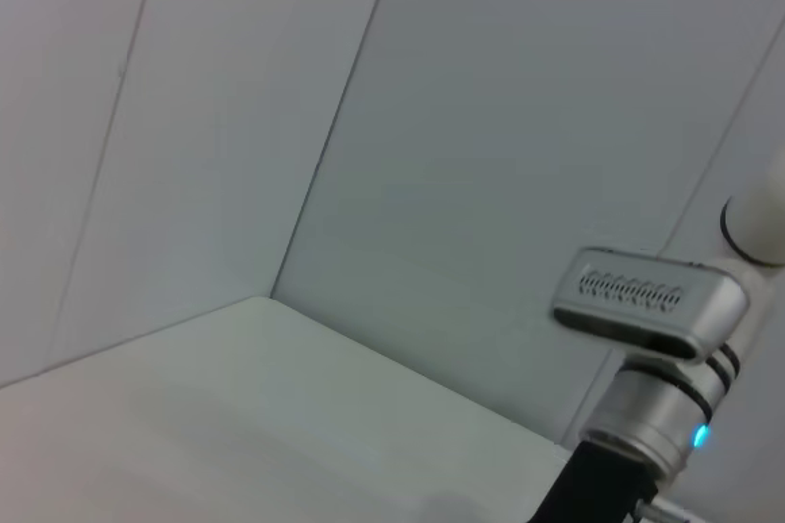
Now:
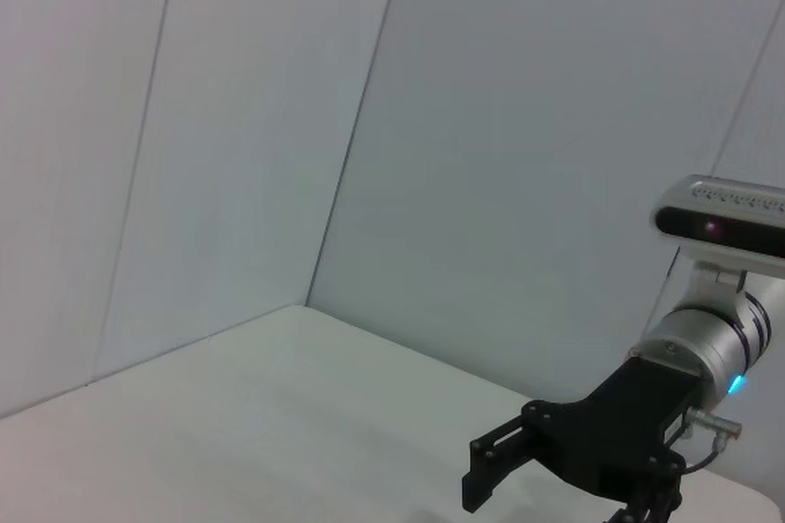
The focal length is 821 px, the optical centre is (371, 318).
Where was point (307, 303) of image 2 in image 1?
[272, 295]
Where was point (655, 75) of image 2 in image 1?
[643, 96]
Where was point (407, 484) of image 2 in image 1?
[361, 499]
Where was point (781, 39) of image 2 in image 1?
[772, 73]
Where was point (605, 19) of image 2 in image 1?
[598, 35]
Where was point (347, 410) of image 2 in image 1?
[306, 415]
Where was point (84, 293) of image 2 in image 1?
[39, 283]
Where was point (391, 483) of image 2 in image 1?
[345, 497]
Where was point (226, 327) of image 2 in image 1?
[187, 318]
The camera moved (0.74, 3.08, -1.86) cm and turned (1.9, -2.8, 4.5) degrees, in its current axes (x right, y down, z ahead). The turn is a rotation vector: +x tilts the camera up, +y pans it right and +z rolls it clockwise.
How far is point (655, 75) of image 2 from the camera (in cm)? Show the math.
Same point in image 1: (643, 96)
Lens distortion: small
Corrected for the turn = (643, 96) rotated by (-1.9, 2.8, -4.5) degrees = (668, 99)
Disparity in y = 99 - 75 = 24 px
Pixels from centre = 99 - 318 = -219 px
Depth = (focal length * move down - pixels from centre * move ahead) / disparity = (821 * 3.08 - (-219) * (-1.86)) / 24 = (2528.68 - 407.34) / 24 = 2121.34 / 24 = 88.4 cm
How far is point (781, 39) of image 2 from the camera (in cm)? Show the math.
Same point in image 1: (772, 73)
Lens distortion: small
Corrected for the turn = (772, 73) rotated by (-1.9, 2.8, -4.5) degrees = (799, 64)
Disparity in y = 64 - 39 = 25 px
Pixels from centre = 64 - 318 = -254 px
Depth = (focal length * move down - pixels from centre * move ahead) / disparity = (821 * 3.08 - (-254) * (-1.86)) / 25 = (2528.68 - 472.44) / 25 = 2056.24 / 25 = 82.2 cm
